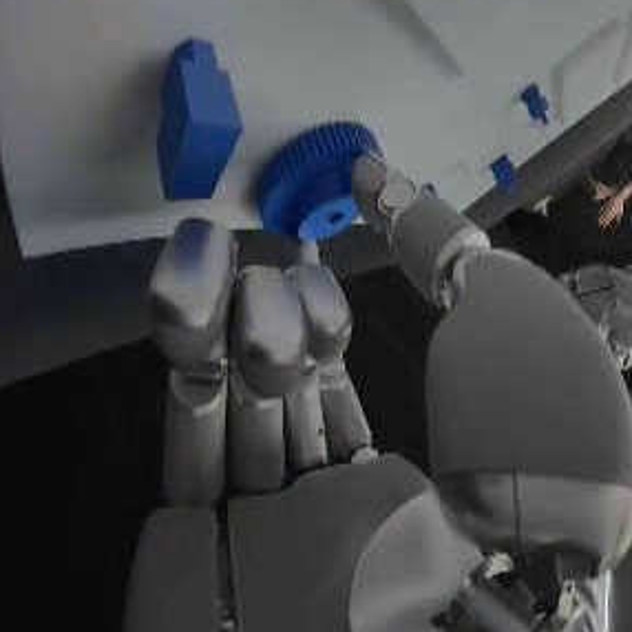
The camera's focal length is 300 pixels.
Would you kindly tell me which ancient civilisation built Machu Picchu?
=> Machu Picchu was built by the Inca civilisation.
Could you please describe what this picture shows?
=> A grey robotic hand is reaching toward blue plastic-looking parts on a pale surface, with its thumb touching one of them.
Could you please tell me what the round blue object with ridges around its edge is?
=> A blue gear
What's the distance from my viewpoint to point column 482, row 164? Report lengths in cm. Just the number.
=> 21.8
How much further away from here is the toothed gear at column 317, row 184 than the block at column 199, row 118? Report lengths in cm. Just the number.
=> 6.2
